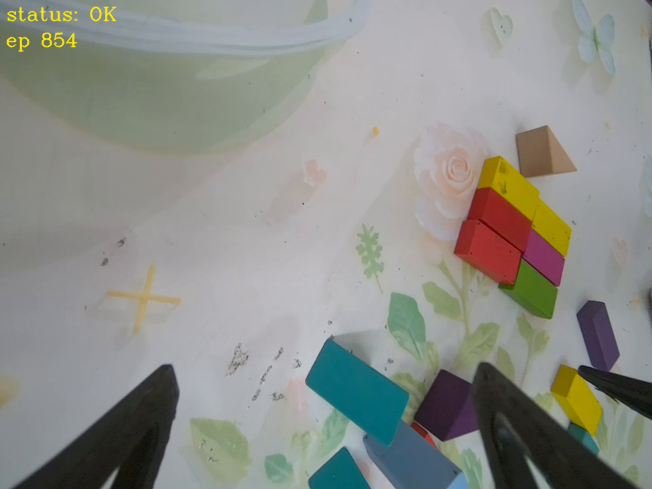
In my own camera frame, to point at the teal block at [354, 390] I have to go down.
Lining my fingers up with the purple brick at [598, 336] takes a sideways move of 11 in right.
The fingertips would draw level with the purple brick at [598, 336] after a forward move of 6 in.
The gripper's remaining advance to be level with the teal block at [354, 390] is 2 in.
